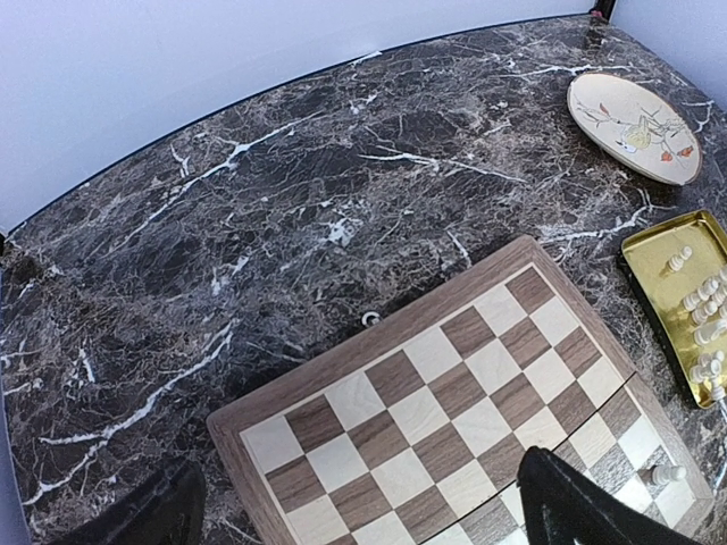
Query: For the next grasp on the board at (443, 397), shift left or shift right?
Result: Pretty sure it's right.
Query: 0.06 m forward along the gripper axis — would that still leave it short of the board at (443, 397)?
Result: Yes.
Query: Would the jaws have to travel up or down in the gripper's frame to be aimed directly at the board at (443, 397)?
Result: You'd move down.
